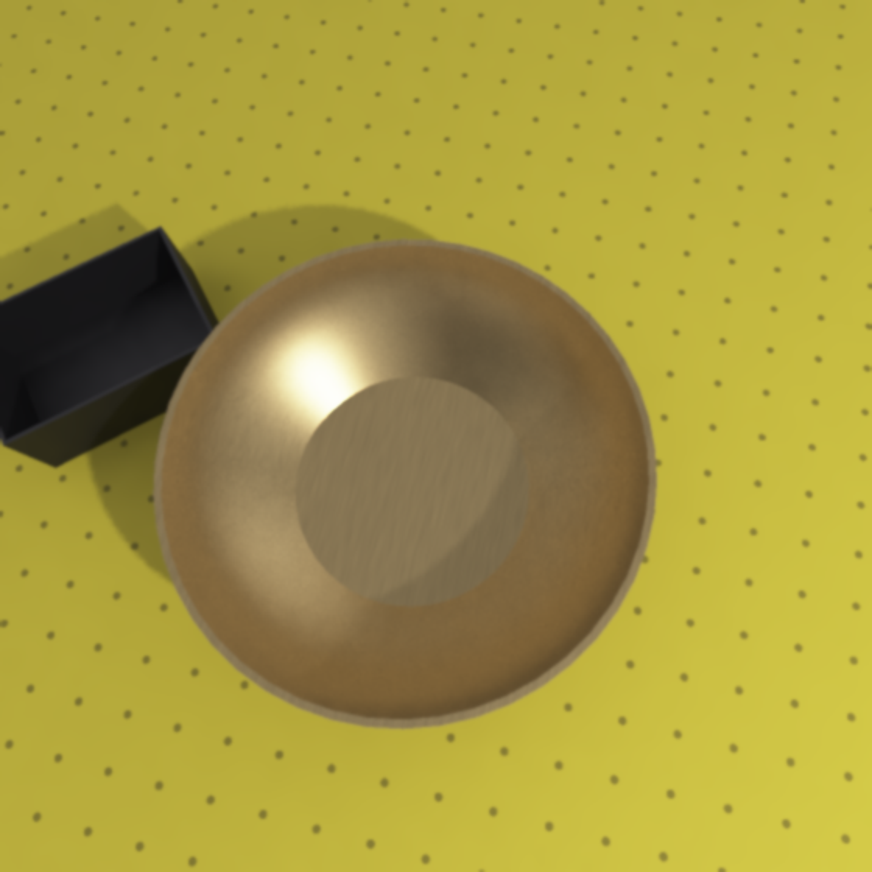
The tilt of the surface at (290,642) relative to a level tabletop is 51°.
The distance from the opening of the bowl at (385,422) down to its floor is 63 millimetres.
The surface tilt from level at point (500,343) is 45°.
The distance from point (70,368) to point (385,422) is 202 millimetres.
